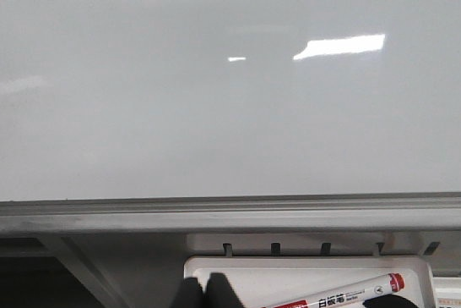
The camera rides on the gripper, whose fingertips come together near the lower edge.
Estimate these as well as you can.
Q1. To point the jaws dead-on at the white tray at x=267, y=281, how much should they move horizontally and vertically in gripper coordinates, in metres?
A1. Shift 0.05 metres right and 0.12 metres down.

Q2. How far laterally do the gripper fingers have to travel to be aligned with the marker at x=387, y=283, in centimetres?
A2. Estimate: 15 centimetres right.

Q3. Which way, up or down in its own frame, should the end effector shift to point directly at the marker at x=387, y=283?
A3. Move the gripper down.

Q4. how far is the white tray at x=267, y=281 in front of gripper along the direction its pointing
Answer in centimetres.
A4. About 21 centimetres.

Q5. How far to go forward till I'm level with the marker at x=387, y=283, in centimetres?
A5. Roughly 19 centimetres.

